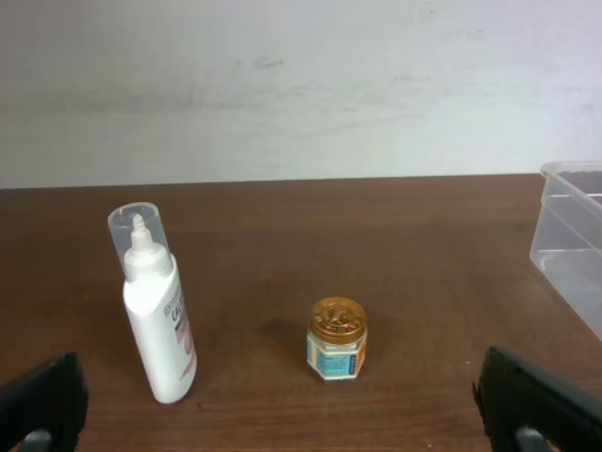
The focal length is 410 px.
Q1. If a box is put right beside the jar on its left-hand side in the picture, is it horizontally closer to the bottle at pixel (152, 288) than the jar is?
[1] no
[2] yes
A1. 2

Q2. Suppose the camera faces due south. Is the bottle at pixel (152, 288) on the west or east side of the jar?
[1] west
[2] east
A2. 2

